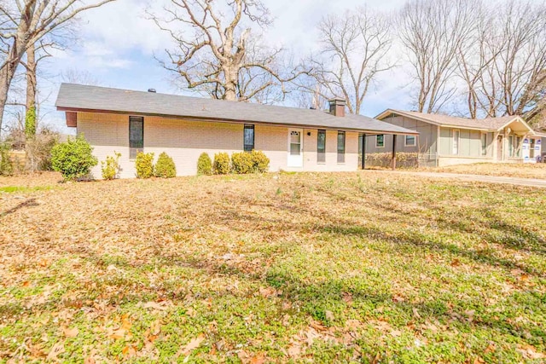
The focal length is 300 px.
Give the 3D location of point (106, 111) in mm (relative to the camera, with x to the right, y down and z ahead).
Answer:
(-6121, -2599, 10977)

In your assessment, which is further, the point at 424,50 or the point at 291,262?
the point at 424,50

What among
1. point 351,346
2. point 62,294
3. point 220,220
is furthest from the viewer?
point 220,220

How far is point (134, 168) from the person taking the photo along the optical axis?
12195mm

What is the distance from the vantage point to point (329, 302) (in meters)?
2.88

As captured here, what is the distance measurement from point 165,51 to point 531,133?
1213 inches

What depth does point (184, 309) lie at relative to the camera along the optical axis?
2.75 meters

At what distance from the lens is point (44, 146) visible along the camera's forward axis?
14492 millimetres

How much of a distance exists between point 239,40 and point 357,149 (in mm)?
13675

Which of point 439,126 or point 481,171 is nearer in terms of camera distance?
point 481,171

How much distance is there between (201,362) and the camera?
84.3 inches

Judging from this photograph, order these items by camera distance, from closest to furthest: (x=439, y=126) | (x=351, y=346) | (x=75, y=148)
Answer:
(x=351, y=346) < (x=75, y=148) < (x=439, y=126)

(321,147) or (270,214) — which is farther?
(321,147)

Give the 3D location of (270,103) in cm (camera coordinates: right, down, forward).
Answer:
(-29, -773, 2944)

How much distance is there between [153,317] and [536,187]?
36.7 feet

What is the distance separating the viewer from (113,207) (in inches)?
255

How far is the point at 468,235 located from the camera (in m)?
4.73

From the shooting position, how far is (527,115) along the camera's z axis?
31.2 metres

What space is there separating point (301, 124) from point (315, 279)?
12.3 meters

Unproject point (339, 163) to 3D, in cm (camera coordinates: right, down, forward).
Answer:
(374, -106, 1694)

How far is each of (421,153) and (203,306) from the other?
2079cm

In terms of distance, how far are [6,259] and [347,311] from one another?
419cm

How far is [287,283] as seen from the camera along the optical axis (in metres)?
3.25
